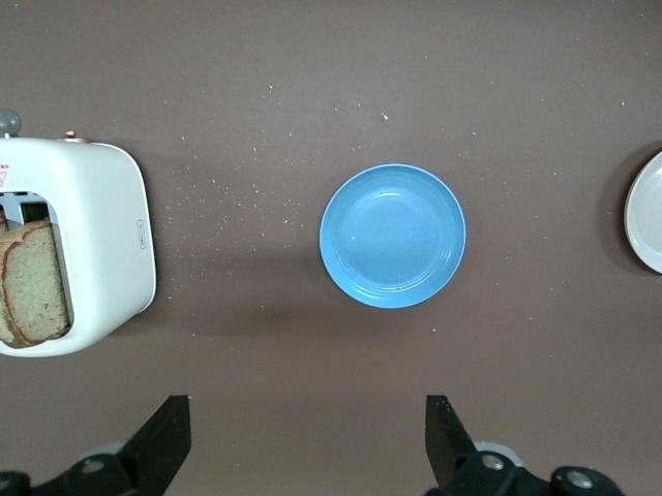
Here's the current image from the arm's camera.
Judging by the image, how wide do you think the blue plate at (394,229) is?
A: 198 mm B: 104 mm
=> A
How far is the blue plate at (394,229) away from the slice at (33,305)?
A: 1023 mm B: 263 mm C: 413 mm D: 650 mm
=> C
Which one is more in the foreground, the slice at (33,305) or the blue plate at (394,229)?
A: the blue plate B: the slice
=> B
